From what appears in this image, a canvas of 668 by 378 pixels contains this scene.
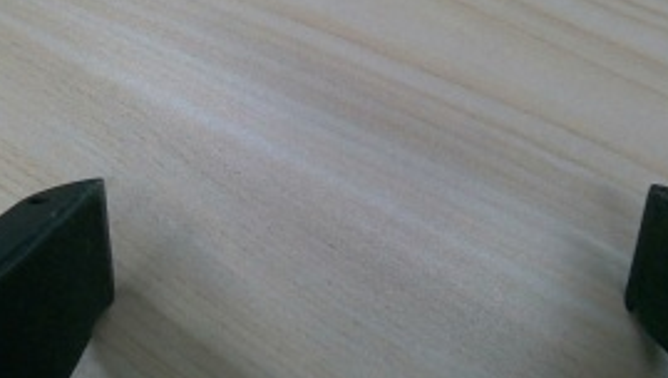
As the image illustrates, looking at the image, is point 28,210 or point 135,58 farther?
point 135,58

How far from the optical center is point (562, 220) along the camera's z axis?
0.351 feet

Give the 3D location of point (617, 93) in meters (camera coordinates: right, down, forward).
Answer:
(0.062, -0.021, 0.119)

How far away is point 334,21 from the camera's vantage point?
0.126 m

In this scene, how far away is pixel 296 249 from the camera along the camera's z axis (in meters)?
0.103

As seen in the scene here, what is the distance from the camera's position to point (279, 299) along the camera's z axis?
9.9 cm

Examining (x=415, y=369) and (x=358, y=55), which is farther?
(x=358, y=55)

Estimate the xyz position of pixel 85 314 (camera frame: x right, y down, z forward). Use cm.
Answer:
(-3.5, 1.8, 7.6)

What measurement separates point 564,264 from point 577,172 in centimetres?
2.0

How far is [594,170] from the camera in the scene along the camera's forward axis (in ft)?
0.366

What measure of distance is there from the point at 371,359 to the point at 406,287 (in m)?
0.014

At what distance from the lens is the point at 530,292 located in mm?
101

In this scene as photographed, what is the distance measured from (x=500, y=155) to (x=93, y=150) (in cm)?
8.4

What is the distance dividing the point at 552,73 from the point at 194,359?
0.313 ft

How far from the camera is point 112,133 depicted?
0.366 ft

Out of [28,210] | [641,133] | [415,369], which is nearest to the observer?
[28,210]

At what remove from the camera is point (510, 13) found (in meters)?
0.128

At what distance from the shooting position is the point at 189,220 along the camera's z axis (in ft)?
0.343

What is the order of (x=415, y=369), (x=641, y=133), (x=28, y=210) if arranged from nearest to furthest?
(x=28, y=210) → (x=415, y=369) → (x=641, y=133)

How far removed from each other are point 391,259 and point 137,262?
0.156 ft

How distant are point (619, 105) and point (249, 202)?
82 mm

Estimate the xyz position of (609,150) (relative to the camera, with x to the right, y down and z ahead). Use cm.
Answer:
(5.7, -0.8, 11.4)

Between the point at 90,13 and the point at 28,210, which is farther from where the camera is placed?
the point at 90,13
